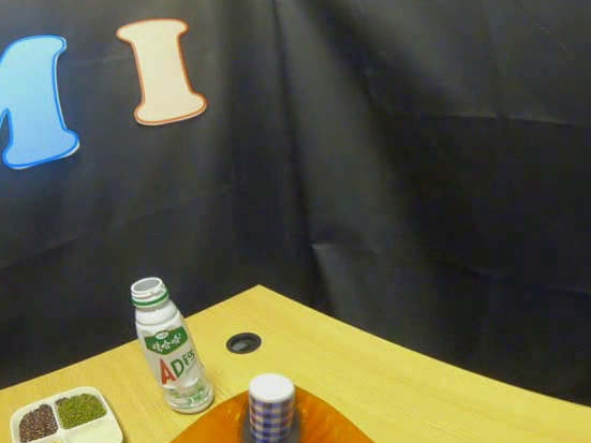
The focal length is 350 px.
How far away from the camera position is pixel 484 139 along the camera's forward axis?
1.882 feet

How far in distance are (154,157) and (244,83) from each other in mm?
324

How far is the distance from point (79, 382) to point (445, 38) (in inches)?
37.56

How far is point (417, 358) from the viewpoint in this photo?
42.3 cm

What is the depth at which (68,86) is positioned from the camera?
0.528 m

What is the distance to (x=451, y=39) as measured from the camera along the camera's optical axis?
0.554m

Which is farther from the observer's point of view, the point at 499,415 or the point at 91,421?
the point at 91,421

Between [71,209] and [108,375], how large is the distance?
1.162 feet

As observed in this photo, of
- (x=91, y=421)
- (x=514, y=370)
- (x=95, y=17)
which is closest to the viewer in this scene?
(x=91, y=421)

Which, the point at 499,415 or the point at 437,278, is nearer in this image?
the point at 499,415

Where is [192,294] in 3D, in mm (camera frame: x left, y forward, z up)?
(237, 768, -190)

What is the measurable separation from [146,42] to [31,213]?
0.483 metres

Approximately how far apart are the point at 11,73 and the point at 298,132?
2.261ft

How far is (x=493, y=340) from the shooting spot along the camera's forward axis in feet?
2.127

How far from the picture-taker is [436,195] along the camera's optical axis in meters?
0.685

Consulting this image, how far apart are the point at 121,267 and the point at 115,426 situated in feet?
1.319

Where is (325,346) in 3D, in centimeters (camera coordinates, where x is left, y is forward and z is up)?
(-4.7, 48.9, -21.2)

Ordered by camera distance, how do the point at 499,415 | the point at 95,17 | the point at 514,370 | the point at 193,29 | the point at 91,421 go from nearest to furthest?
1. the point at 499,415
2. the point at 91,421
3. the point at 95,17
4. the point at 514,370
5. the point at 193,29

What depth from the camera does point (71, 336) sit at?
55.7 centimetres

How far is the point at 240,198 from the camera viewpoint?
2.785 feet

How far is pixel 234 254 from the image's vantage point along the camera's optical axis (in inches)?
33.32

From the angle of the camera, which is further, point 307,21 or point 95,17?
point 307,21

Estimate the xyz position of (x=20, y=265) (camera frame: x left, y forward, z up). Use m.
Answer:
(0.493, 0.487, -0.077)
